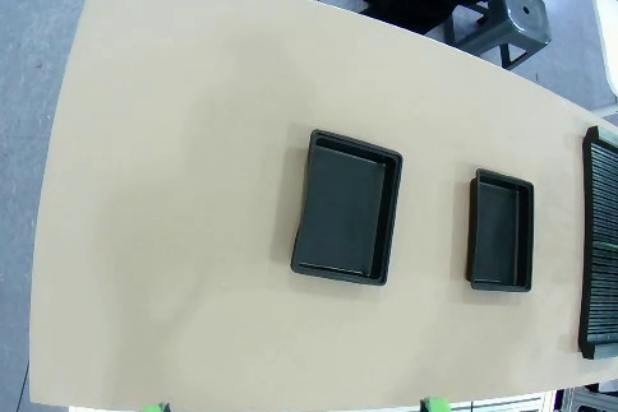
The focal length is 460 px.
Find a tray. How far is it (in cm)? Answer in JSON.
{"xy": [351, 174], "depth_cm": 62.9}
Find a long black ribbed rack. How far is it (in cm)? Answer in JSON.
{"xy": [607, 153], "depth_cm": 81.4}
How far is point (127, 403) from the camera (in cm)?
53.4
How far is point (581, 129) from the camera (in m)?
0.816
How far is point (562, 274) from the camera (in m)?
0.793
